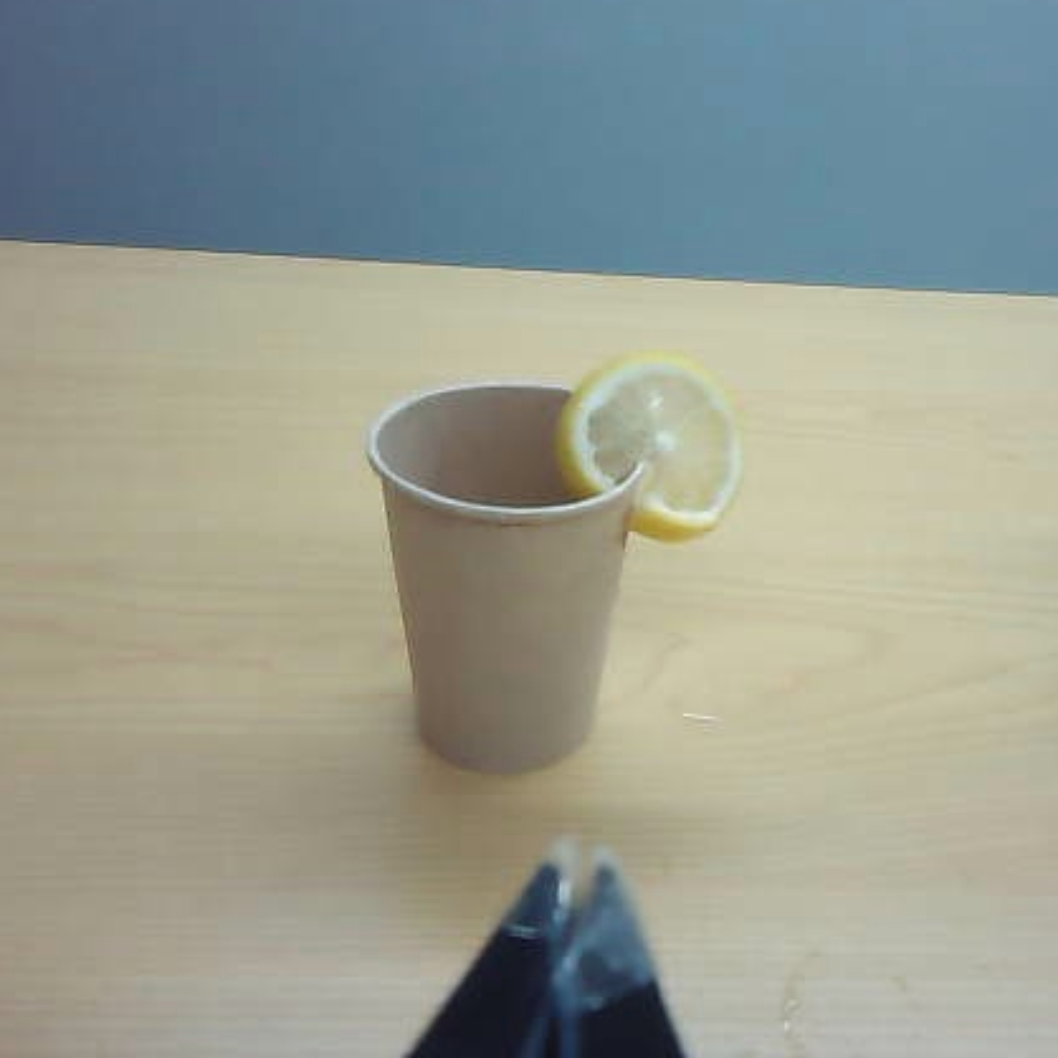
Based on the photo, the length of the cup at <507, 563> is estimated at 11 cm.
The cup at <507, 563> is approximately 6 cm in width.
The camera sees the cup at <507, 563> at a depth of 29 cm.
